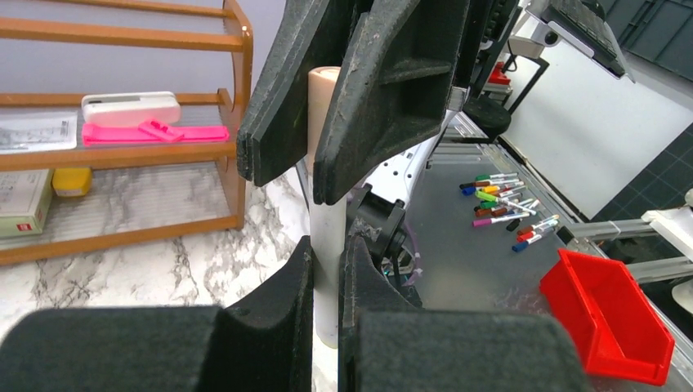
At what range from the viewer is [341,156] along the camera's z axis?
0.086 metres

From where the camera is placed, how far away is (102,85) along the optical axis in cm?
54.9

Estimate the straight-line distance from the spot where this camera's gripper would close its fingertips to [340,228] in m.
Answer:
0.034

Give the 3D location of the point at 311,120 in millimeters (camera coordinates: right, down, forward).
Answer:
(-11, -22, 99)

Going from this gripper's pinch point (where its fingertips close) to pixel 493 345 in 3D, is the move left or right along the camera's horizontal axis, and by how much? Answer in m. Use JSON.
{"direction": "right", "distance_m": 0.020}

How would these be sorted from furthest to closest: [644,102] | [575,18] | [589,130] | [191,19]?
[589,130], [644,102], [575,18], [191,19]

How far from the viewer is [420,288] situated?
1.806 feet

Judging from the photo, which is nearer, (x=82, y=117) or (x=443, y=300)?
(x=82, y=117)

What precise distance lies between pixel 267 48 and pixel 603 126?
7.302 ft

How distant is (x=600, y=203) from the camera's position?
2104mm

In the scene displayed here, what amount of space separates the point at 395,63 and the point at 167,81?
582 mm

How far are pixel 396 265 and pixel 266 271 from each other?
0.188 m

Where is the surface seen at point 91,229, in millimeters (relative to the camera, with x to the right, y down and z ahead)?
(-362, 41, 492)

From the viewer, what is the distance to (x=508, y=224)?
713 mm

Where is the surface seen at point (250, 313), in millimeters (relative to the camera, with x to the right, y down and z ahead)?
(-19, 22, 69)

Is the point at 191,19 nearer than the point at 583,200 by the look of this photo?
Yes

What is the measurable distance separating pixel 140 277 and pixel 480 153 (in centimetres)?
80.1

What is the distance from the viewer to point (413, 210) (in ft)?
2.257

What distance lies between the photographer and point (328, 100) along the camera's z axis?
9.3cm

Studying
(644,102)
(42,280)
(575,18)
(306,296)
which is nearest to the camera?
(306,296)

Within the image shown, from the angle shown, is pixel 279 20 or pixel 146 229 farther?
pixel 279 20

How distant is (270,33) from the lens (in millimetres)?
580

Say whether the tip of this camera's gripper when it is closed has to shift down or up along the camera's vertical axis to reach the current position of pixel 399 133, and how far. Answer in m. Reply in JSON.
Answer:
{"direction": "up", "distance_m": 0.042}

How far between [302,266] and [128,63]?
1.954 feet

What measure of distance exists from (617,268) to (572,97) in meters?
2.094

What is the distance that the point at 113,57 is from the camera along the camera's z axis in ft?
1.745

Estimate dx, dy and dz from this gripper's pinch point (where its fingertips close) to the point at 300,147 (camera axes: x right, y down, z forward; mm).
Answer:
(-7, -33, -49)
